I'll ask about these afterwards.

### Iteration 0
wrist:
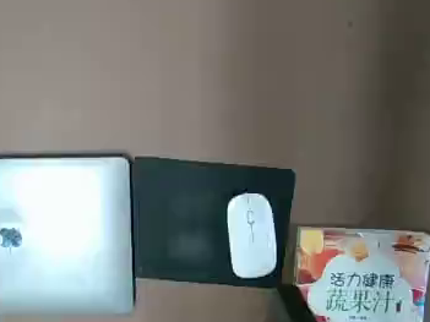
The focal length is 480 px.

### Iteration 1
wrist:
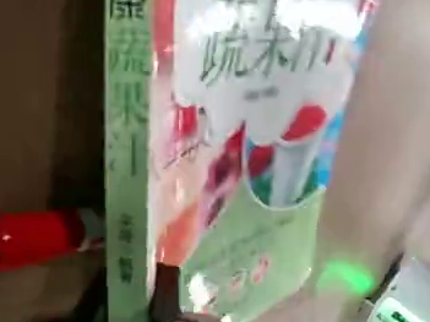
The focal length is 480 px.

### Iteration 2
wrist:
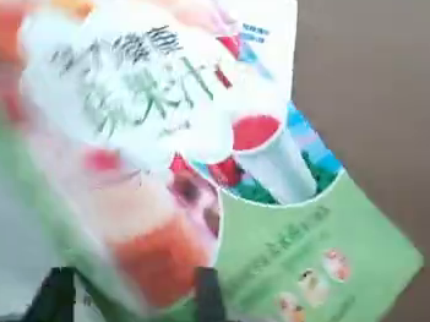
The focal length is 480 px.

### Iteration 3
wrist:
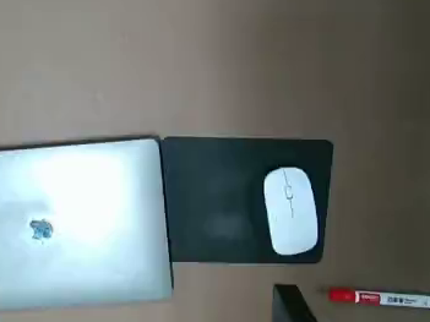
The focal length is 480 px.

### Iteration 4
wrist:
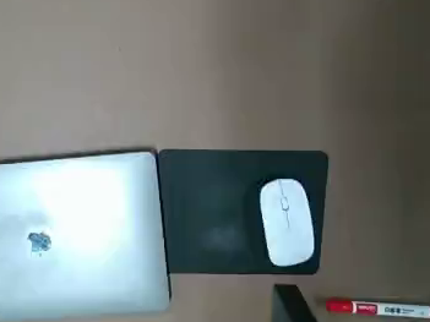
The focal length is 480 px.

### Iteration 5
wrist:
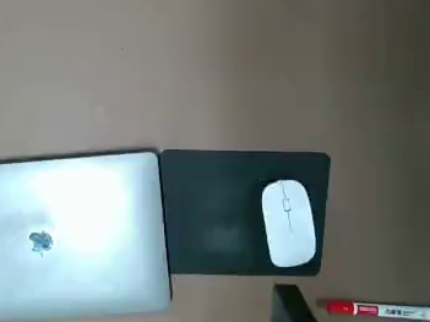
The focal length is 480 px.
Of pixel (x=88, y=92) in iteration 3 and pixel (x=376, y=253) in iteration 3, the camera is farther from pixel (x=376, y=253) in iteration 3.
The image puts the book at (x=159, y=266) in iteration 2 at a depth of 21.4 centimeters.
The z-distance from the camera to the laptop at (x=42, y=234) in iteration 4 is 58.1 centimeters.
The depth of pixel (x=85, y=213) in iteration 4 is 58.0 centimeters.
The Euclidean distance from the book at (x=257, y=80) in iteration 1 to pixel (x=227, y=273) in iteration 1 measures 9.6 centimeters.
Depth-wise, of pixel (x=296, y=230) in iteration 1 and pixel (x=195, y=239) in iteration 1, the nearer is pixel (x=195, y=239) in iteration 1.
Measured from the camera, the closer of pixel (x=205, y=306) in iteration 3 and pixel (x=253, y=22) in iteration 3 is pixel (x=253, y=22) in iteration 3.
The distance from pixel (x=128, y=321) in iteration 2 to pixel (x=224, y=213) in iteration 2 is 6.7 centimeters.
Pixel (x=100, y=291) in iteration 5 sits 60.8 centimeters from the camera.
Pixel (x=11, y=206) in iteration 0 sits 58.2 centimeters from the camera.
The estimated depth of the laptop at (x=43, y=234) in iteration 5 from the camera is 58.1 centimeters.
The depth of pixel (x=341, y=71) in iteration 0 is 60.0 centimeters.
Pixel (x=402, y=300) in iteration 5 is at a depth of 65.9 centimeters.
